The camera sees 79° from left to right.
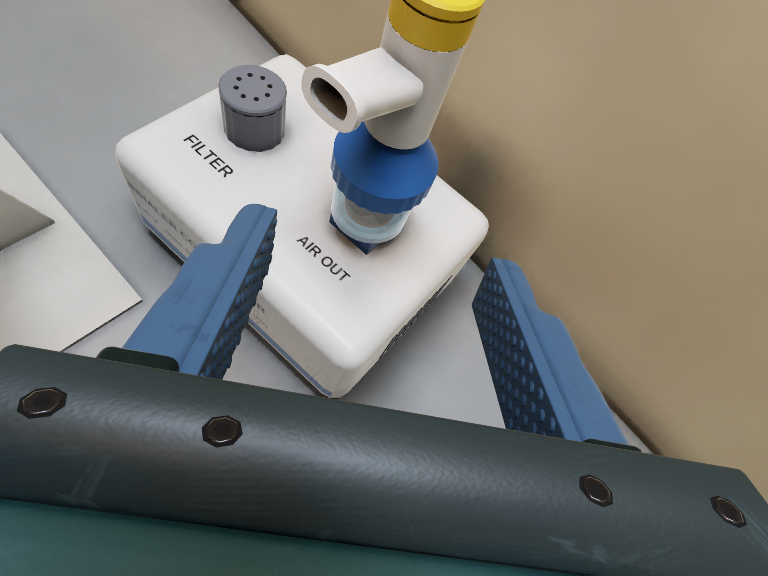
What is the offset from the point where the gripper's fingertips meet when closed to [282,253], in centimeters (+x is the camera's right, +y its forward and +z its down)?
(-5.3, 9.6, -0.9)

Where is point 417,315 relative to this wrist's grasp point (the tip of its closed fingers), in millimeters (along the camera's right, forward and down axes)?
(23, 148, 27)

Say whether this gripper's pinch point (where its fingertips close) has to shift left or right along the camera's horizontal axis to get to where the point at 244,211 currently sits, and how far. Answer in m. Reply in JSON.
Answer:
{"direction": "left", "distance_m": 0.039}

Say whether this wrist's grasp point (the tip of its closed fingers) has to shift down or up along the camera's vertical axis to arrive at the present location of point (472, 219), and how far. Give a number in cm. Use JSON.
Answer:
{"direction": "up", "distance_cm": 3.3}

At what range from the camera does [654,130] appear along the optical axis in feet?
0.751

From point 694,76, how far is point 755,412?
0.634ft

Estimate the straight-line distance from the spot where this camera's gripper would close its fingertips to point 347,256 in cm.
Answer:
10.6

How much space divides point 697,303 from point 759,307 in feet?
0.094

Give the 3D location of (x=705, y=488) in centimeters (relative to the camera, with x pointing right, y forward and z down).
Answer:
(4.8, 6.9, 3.0)

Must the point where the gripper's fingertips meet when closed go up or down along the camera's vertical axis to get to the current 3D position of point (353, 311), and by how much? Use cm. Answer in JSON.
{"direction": "down", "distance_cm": 2.2}

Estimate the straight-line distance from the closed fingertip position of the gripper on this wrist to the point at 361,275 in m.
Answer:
0.102

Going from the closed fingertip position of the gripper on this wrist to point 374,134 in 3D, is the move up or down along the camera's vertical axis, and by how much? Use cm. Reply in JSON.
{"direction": "up", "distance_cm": 5.4}

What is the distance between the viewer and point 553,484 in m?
0.063

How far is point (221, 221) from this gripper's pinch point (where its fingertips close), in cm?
13.2

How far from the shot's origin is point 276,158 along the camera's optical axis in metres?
0.275

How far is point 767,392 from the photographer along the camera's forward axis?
25.7 centimetres

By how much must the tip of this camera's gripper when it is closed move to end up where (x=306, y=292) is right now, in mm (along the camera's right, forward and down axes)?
(-39, 90, 12)

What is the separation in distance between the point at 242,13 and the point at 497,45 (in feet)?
1.013

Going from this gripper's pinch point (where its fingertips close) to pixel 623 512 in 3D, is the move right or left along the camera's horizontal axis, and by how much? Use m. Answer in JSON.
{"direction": "right", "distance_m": 0.033}

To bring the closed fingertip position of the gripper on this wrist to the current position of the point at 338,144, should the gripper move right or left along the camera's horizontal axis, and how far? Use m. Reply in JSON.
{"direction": "left", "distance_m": 0.019}
